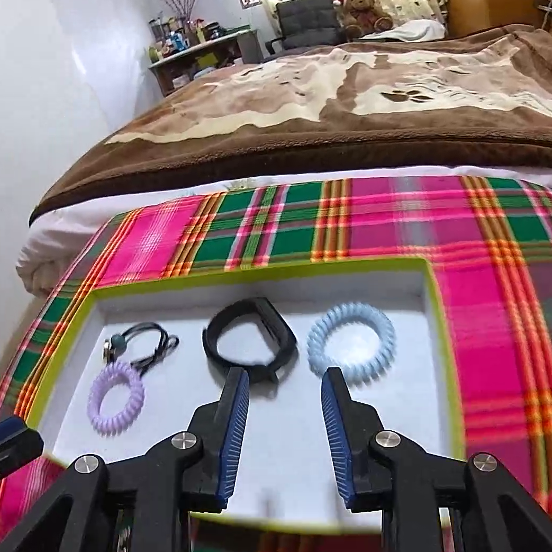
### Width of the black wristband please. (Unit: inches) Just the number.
1.9

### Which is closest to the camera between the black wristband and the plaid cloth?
plaid cloth

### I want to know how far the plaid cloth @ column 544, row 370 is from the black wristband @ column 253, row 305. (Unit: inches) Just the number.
7.7

